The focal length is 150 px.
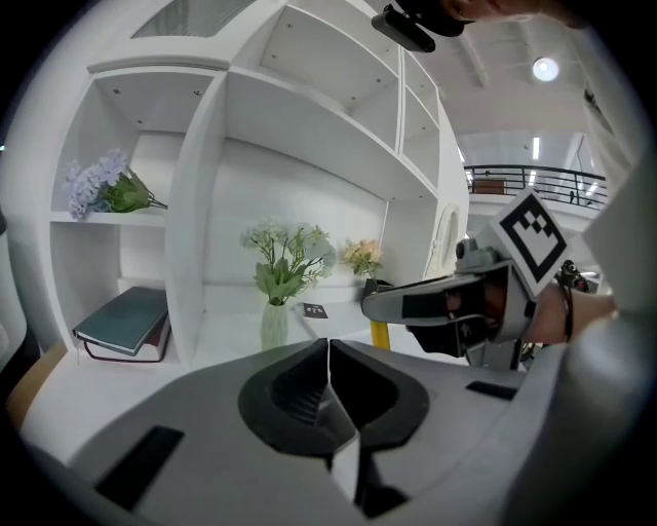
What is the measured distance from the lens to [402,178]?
0.43 metres

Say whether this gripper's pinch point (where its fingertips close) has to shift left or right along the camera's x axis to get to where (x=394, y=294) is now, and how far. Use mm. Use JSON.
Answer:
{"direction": "right", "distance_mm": 50}

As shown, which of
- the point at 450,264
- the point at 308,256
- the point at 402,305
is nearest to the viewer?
the point at 402,305

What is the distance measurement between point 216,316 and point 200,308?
5.4 cm

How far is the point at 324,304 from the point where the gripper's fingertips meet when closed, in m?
0.49

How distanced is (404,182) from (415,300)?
0.49m

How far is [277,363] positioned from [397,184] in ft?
1.96

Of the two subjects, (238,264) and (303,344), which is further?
(238,264)

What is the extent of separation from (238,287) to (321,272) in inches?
10.98

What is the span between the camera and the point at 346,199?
579mm

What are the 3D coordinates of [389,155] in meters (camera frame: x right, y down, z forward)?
(0.153, -0.272, 0.333)

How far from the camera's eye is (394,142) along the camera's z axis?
0.33m

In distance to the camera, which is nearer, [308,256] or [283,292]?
[308,256]

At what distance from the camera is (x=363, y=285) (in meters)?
0.72

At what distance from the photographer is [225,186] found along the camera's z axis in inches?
14.16

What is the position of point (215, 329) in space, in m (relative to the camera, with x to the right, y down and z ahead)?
(-0.289, 0.170, 0.324)

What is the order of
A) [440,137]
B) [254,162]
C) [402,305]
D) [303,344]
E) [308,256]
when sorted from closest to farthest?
[303,344]
[402,305]
[308,256]
[254,162]
[440,137]

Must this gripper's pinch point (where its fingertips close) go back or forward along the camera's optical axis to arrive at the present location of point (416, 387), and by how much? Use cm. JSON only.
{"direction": "back", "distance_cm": 6.2}

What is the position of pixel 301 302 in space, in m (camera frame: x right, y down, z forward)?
(-0.100, 0.144, 0.543)

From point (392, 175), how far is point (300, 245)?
1.344 feet

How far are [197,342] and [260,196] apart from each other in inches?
16.32

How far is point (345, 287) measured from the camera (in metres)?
0.66

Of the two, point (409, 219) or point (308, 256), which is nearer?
point (308, 256)

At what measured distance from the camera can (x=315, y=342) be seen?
0.321 ft

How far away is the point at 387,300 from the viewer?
0.13m

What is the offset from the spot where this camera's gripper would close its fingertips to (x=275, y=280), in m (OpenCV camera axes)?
(-0.099, -0.022, 0.147)

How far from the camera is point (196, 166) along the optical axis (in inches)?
7.19
